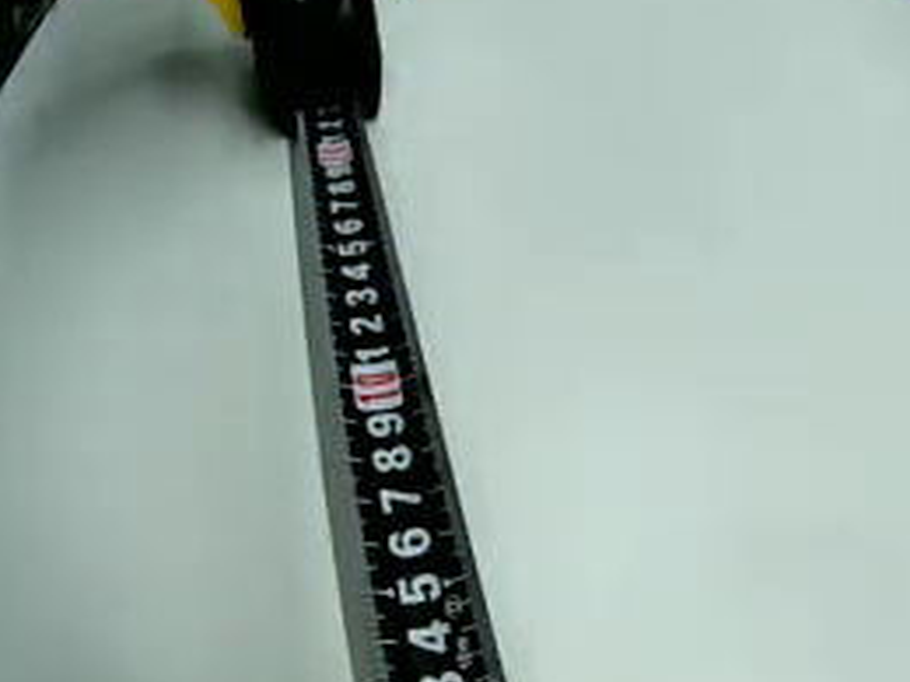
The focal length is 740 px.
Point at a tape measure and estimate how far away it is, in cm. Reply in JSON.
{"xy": [428, 673], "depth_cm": 12.9}
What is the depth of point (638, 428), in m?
0.172
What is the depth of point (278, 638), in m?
0.145
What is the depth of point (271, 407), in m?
0.178
